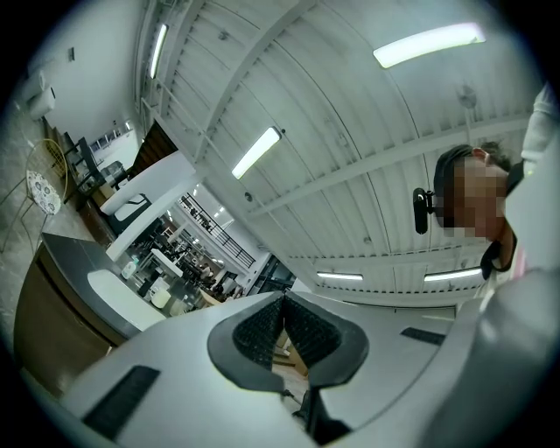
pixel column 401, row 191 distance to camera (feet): 4.3
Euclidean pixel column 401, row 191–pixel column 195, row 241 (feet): 30.6
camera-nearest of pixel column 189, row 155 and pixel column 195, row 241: pixel column 189, row 155
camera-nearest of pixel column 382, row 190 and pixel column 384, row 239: pixel column 382, row 190
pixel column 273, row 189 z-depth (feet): 7.9
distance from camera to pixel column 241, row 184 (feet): 9.0
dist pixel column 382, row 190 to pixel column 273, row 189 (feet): 5.8
